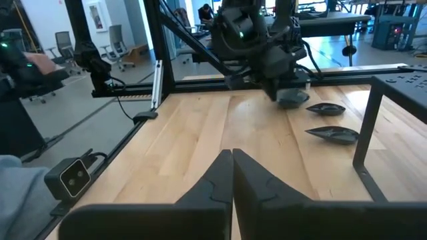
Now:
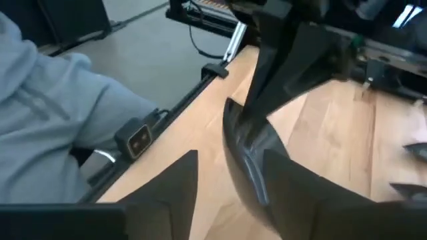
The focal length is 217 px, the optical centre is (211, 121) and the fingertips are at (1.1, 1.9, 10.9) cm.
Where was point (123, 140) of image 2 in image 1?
[54, 178]
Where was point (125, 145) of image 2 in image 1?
[59, 184]
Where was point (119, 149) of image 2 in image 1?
[54, 195]
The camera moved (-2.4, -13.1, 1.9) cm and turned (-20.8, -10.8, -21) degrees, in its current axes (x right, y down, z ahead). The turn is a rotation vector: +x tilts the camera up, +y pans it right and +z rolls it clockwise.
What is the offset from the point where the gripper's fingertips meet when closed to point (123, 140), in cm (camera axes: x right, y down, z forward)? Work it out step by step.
Match in image 1: (54, 178)
Lens distortion: small
With the camera's turn undone = (54, 178) rotated by (20.8, 10.8, 21) degrees = (112, 50)
Parallax in y = 50 - 140 = -90 px
Pixels from centre = 50 - 121 = -71 px
Depth = (focal length × move down - pixels from centre × move ahead) / parallax = (217 × (-13.1) - (-71) × 1.9) / (-90) = (-2842.7 - (-134.9)) / (-90) = -2707.8 / (-90) = 30.1 cm
Right of the camera = (x - centre x) × depth / focal length = (123 - 211) × 30.1 / 217 = -12.2 cm
Down from the camera = (y - centre y) × depth / focal length = (140 - 121) × 30.1 / 217 = 2.6 cm
From the fingertips = (right, down, depth) - fingertips = (-12.2, 2.6, 30.1) - (1.1, 1.9, 10.9) = (-13.3, 0.7, 19.2) cm
Between the fingers? no
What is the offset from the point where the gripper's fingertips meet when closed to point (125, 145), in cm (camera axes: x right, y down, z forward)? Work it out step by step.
Match in image 1: (59, 184)
Lens distortion: small
With the camera's turn undone = (59, 184) rotated by (20.8, 10.8, 21) degrees = (115, 57)
Parallax in y = 57 - 145 = -88 px
Pixels from centre = 57 - 121 = -64 px
Depth = (focal length × move down - pixels from centre × move ahead) / parallax = (217 × (-13.1) - (-64) × 1.9) / (-88) = (-2842.7 - (-121.6)) / (-88) = -2721.1 / (-88) = 30.9 cm
Right of the camera = (x - centre x) × depth / focal length = (125 - 211) × 30.9 / 217 = -12.2 cm
Down from the camera = (y - centre y) × depth / focal length = (145 - 121) × 30.9 / 217 = 3.4 cm
From the fingertips = (right, down, depth) - fingertips = (-12.2, 3.4, 30.9) - (1.1, 1.9, 10.9) = (-13.3, 1.5, 20.0) cm
Between the fingers? no
